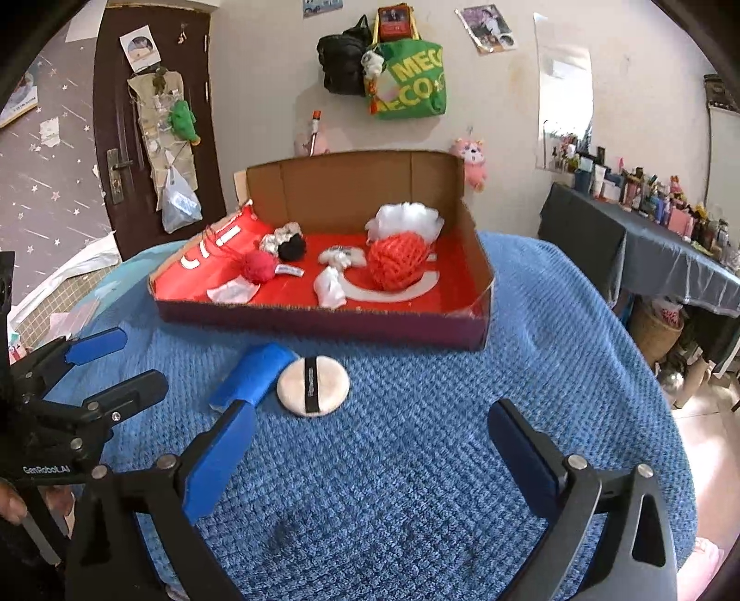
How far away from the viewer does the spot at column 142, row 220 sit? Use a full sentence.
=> Relative to the camera, the spot at column 142, row 220 sits at a depth of 93.7 centimeters.
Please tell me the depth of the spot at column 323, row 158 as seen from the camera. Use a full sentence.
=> Looking through the camera, the spot at column 323, row 158 is about 37.9 centimeters away.
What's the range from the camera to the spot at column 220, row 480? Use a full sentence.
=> The spot at column 220, row 480 sits 7.3 centimeters from the camera.
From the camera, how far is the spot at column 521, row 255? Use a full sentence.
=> The camera is separated from the spot at column 521, row 255 by 38.2 centimeters.
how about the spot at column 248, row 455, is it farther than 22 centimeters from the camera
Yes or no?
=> No.
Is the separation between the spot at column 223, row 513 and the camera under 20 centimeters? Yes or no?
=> Yes.
